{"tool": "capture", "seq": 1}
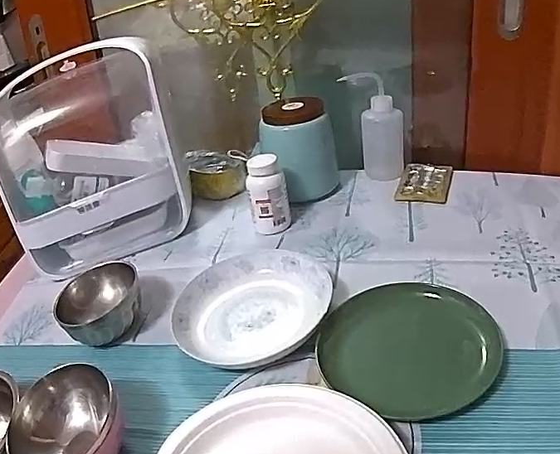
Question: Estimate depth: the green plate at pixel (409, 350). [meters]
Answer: 0.461

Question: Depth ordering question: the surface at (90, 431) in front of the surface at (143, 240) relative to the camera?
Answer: yes

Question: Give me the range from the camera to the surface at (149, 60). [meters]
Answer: 0.608

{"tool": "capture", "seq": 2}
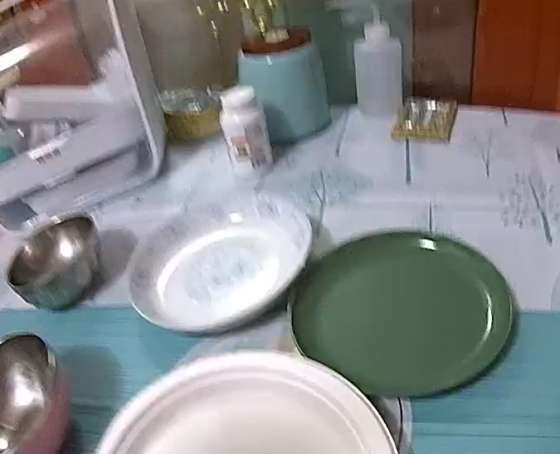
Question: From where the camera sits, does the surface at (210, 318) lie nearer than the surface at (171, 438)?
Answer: no

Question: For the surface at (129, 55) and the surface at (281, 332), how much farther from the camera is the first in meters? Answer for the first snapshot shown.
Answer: 0.121

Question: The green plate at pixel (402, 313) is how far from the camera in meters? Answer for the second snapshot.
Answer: 0.395

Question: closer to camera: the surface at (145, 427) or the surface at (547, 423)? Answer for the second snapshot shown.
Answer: surface at (547, 423)

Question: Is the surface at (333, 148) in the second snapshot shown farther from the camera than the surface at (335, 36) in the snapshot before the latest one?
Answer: no

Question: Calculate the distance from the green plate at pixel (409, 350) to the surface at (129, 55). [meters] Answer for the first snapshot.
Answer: 0.521

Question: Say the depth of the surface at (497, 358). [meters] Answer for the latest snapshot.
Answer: 0.348

